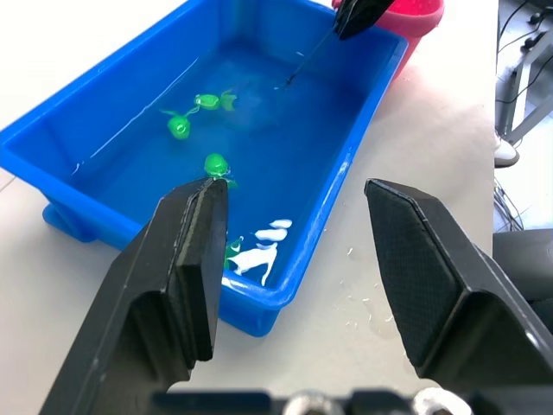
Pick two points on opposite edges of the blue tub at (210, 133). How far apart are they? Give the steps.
True span ≈ 17.2 cm
Edges: (82, 76), (338, 191)
Apparent span = sqrt((338 - 82)^2 + (191 - 76)^2) = 281 px
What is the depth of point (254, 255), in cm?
22.8
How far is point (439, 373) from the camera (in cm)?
6.6
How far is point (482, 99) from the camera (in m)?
0.42
